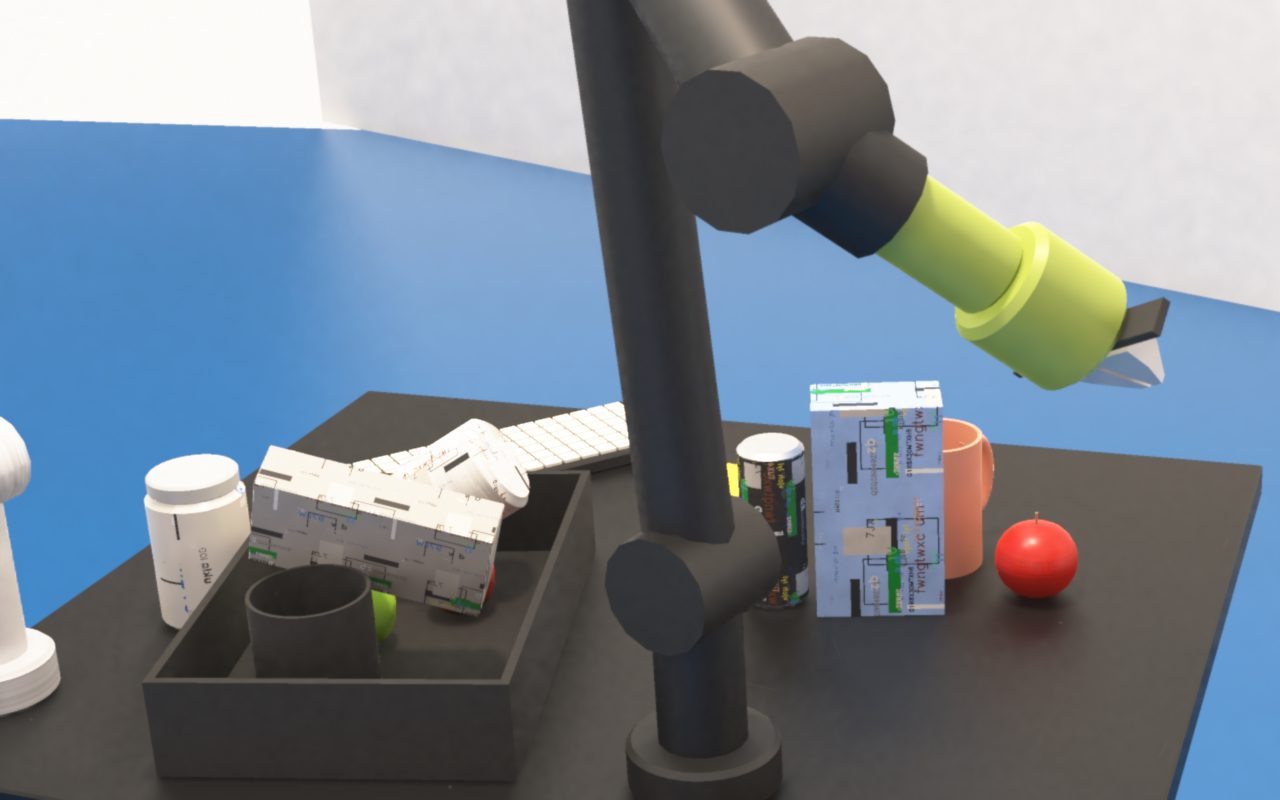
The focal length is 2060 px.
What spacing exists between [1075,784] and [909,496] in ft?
0.958

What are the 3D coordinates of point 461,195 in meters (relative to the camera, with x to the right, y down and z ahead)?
(-0.498, -0.570, 5.734)

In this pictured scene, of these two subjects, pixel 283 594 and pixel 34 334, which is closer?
pixel 283 594

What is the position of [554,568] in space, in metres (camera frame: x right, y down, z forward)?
(-0.065, 0.129, 1.574)

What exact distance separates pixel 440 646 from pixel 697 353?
44.1 cm

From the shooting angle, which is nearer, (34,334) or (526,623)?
(526,623)

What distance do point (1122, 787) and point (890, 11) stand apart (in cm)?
374.5

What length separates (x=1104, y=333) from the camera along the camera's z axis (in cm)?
105.0

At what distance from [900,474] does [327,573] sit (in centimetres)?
44.2

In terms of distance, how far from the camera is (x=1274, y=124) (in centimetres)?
425.8

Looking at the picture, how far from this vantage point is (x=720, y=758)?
1364 millimetres

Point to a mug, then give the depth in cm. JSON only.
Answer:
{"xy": [316, 636], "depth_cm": 146.3}

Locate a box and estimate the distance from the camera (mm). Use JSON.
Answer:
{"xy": [375, 529], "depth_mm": 1507}

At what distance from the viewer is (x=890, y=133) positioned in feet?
3.346

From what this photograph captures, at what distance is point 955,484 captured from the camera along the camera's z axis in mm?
1653

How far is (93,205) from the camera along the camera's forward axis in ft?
19.299

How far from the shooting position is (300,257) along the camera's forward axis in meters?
5.235

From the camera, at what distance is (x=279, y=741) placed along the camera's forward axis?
56.44 inches

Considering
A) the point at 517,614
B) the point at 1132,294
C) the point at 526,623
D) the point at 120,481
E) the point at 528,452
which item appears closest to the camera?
the point at 526,623
